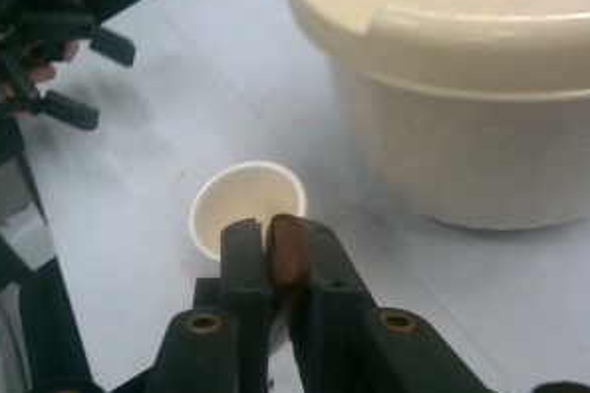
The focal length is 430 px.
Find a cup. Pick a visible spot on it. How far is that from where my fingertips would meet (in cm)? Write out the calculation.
Where the fingertips would meet: at (269, 254), depth ≈ 11.2 cm
Cup: at (255, 191), depth ≈ 25.2 cm
Forward = object depth - fingertip depth = 25.2 - 11.2 = 14.0 cm
Right of the fingertips ≈ 0.3 cm
Down from the fingertips ≈ -2.9 cm
Straight-line distance = sqrt(forward^2 + right^2 + down^2) = sqrt(14.0^2 + 0.3^2 + (-2.9)^2) = 14.3 cm
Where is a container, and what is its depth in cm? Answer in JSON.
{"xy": [495, 84], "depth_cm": 13.4}
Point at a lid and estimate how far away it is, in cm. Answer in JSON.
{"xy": [489, 46], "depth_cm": 12.7}
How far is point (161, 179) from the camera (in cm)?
35.4
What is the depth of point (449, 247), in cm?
25.0
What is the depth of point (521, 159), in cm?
17.3
